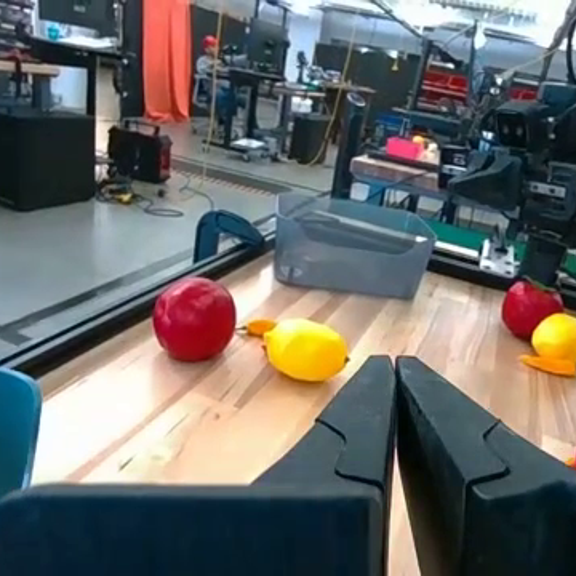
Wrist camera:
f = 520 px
> In the camera image, which way should you move to go from the red fruit located at (196, 311) toward the yellow lemon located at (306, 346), left or right?
Right
> If the red fruit located at (196, 311) slid into the yellow lemon, which way would the yellow lemon get knocked from the camera's view, left or right?
Right
